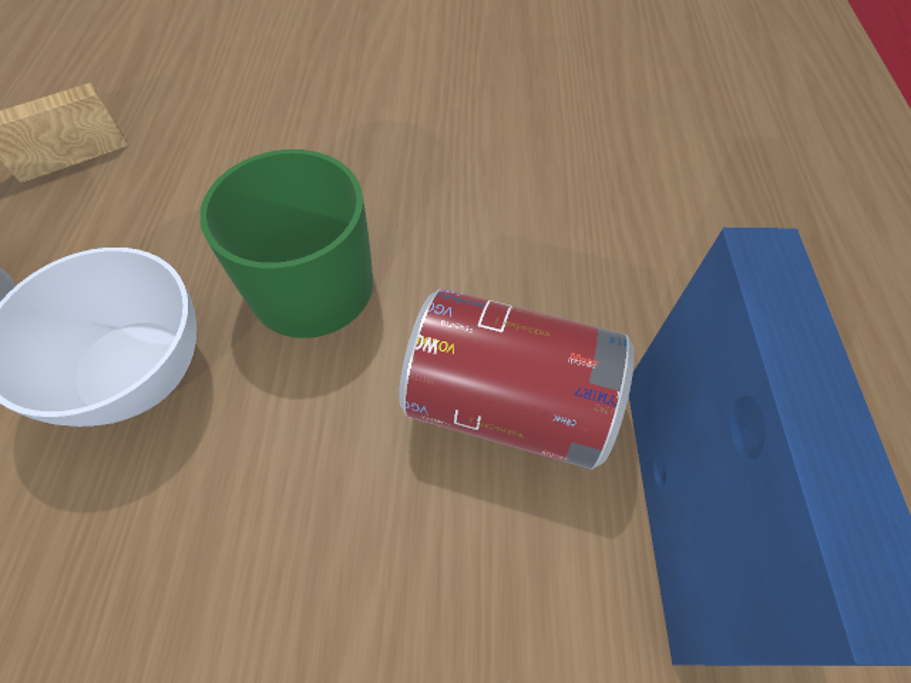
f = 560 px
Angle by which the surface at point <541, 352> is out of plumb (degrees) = 86
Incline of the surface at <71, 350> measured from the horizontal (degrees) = 53
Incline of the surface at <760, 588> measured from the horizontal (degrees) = 90
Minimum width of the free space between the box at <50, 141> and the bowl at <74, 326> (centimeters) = 15.5
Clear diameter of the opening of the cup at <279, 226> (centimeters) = 8.3
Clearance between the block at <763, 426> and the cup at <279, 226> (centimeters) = 17.1
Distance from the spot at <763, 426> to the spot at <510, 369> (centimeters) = 11.0
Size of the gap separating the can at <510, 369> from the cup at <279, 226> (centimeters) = 5.2
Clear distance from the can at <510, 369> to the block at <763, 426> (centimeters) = 1.2
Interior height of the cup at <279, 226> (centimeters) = 7.3
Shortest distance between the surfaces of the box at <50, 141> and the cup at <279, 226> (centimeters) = 16.9
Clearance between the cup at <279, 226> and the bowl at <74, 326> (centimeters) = 2.2
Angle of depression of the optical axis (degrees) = 60
